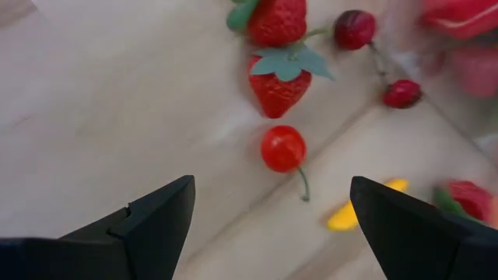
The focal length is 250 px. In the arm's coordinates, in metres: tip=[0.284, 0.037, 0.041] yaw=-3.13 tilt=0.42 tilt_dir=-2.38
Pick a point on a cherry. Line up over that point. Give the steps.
Cherry: pixel (283, 149)
Where the gripper would land: (246, 170)
Error right in the picture ≈ 0.014 m
Error up in the picture ≈ 0.013 m
Picture right, in the arm's axes = (cos(yaw), sin(yaw)) = (cos(-3.13), sin(-3.13)) = (-1.000, -0.012)
Picture up, in the arm's axes = (-sin(yaw), cos(yaw)) = (0.012, -1.000)
Move = error right × picture right + error up × picture up = 0.014 × (-1.000, -0.012) + 0.013 × (0.012, -1.000) = (-0.014, -0.013) m
Target = tip + move = (0.284, 0.037) + (-0.014, -0.013) = (0.270, 0.024) m
Length of the move = √((-0.014)² + (-0.013)²) = 0.019 m
Lined up to begin with (within 0.02 m)? 0.019 < 0.02, so yes
